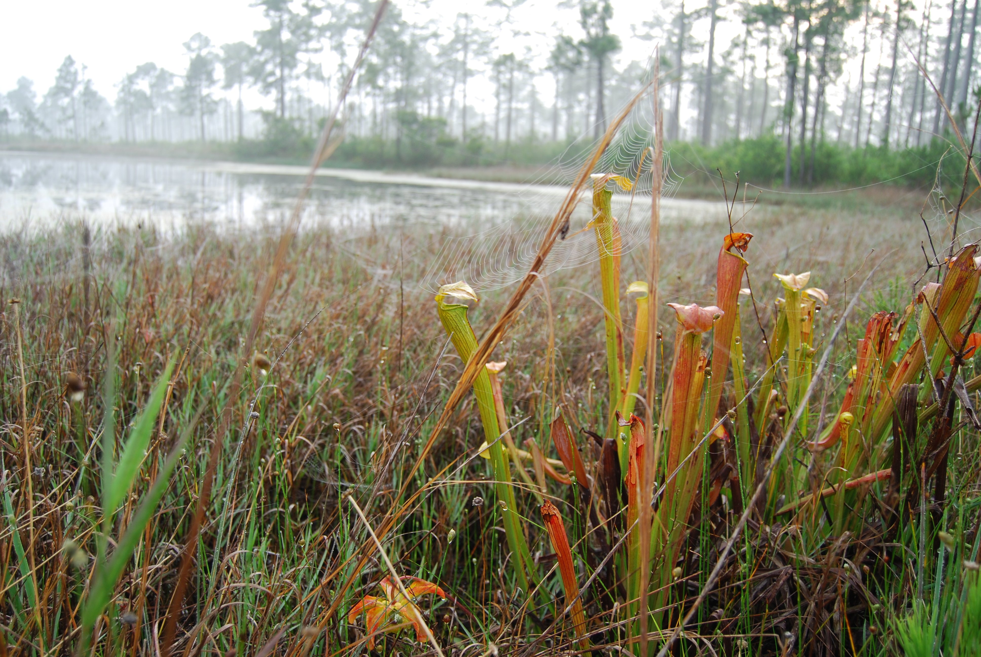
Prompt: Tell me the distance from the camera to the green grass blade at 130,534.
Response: About 636 millimetres

